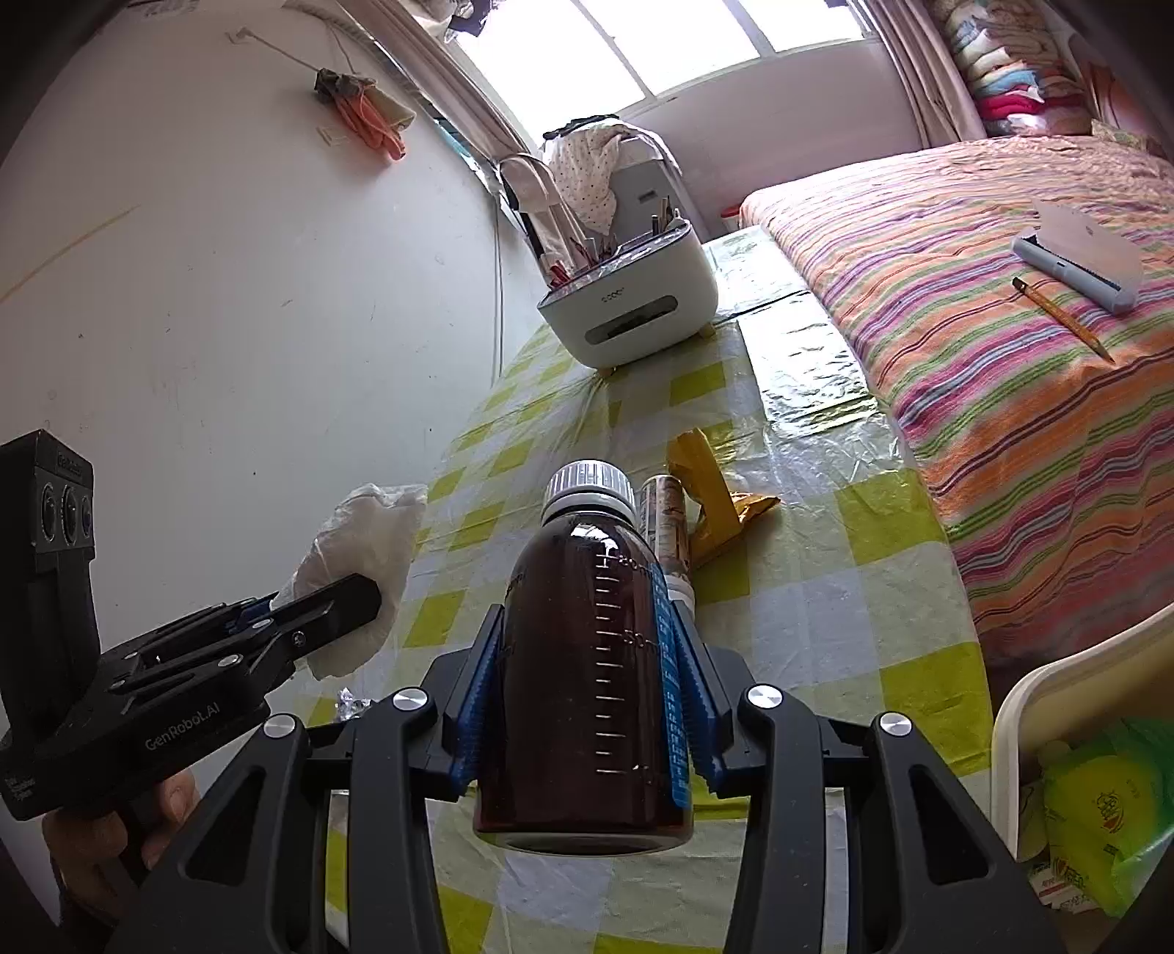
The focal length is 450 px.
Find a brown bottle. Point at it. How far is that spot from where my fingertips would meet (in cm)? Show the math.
Where the fingertips would meet: at (591, 624), depth ≈ 12.9 cm
Brown bottle: at (585, 766), depth ≈ 7.2 cm
Ahead = object depth - fingertip depth = 7.2 - 12.9 = -5.7 cm
Right of the fingertips ≈ -0.2 cm
Down from the fingertips ≈ 1.2 cm
Straight-line distance = √(ahead² + right² + down²) = √((-5.7)² + (-0.2)² + 1.2²) = 5.8 cm
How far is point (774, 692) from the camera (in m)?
0.07
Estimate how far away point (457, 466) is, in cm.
60.0
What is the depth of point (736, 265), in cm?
63.1
